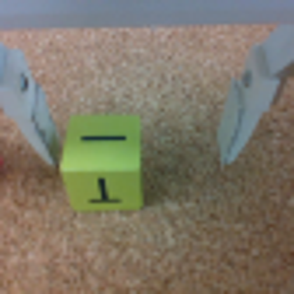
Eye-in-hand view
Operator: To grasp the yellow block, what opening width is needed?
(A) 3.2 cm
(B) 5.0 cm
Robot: (A)
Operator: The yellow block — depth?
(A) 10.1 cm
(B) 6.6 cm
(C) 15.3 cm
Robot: (C)
